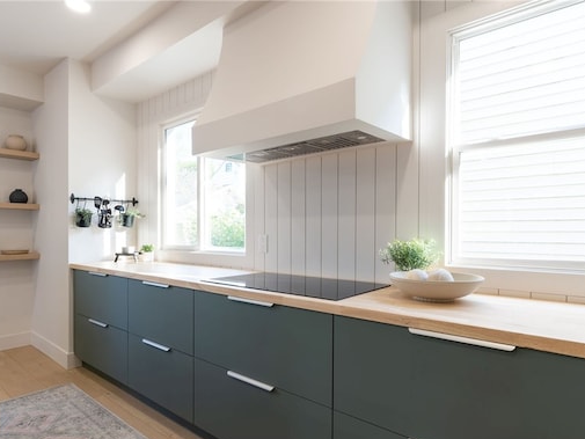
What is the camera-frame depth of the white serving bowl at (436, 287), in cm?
142.1
